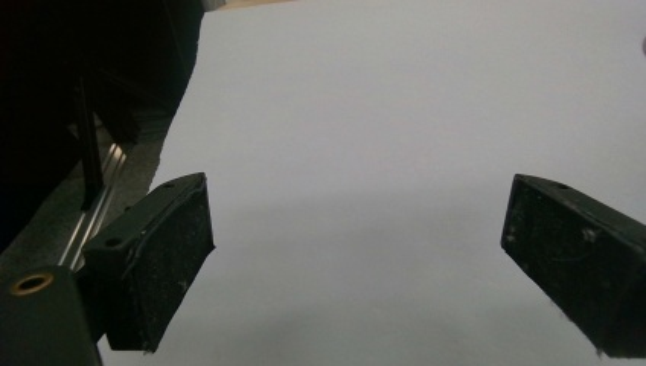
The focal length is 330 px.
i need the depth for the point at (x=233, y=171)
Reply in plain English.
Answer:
Relative to the camera, the point at (x=233, y=171) sits at a depth of 181 millimeters.
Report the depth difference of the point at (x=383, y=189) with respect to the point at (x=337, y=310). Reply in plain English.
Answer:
Subtracting the depth of the point at (x=337, y=310) from that of the point at (x=383, y=189) gives 37 millimeters.
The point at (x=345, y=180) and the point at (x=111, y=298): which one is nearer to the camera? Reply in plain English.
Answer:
Looking at the point at (x=345, y=180) and the point at (x=111, y=298), the camera sits closer to the point at (x=111, y=298).
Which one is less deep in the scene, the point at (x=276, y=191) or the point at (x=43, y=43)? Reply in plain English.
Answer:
Weighing the point at (x=276, y=191) against the point at (x=43, y=43) for camera distance, the nearer is the point at (x=276, y=191).
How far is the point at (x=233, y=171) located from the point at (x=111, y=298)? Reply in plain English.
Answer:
The distance from the point at (x=233, y=171) to the point at (x=111, y=298) is 120 millimeters.
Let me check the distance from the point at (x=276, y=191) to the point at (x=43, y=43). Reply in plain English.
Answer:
The point at (x=276, y=191) and the point at (x=43, y=43) sit about 1144 millimeters from each other.
